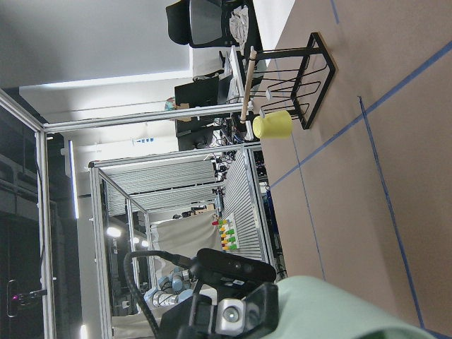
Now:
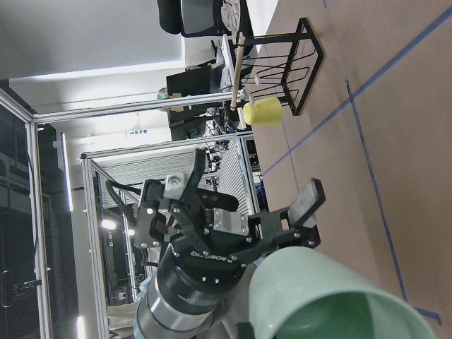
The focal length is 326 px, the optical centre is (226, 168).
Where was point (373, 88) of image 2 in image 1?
[388, 105]
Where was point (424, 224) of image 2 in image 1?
[440, 245]
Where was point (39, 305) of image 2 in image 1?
[44, 315]
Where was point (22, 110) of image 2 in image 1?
[32, 119]
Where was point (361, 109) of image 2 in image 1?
[375, 125]
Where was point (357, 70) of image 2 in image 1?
[370, 86]
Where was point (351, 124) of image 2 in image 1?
[364, 140]
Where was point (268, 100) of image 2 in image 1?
[278, 114]
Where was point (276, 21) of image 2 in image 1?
[286, 35]
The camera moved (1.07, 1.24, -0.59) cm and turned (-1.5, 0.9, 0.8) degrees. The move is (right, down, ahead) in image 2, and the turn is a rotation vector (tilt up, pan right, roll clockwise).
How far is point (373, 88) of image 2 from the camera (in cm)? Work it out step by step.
Match in image 1: (388, 105)
Lens distortion: small
Without the rotation = (388, 105) rotated by (1.5, -0.9, -0.8) degrees = (382, 94)
Disparity in x = 382 − 373 = 9 px, too small to triangulate
Depth ≈ 57.4 cm
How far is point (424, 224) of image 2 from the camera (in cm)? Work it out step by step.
Match in image 1: (440, 245)
Lens distortion: small
Without the rotation = (440, 245) rotated by (1.5, -0.9, -0.8) degrees = (433, 232)
Disparity in x = 433 − 424 = 9 px, too small to triangulate
Depth ≈ 50.8 cm
